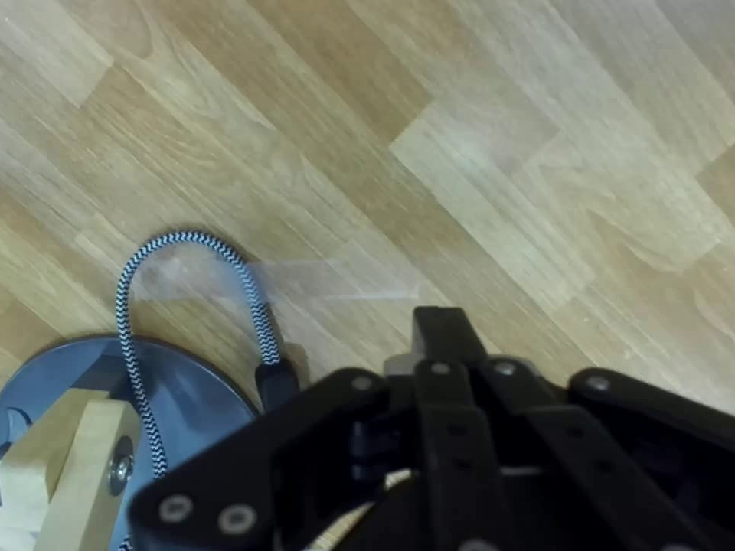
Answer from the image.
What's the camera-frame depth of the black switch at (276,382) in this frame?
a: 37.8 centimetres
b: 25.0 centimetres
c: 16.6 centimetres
b: 25.0 centimetres
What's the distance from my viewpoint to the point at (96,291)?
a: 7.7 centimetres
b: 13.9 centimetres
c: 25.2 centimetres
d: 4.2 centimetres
c: 25.2 centimetres
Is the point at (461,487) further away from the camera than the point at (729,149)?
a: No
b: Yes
a: No
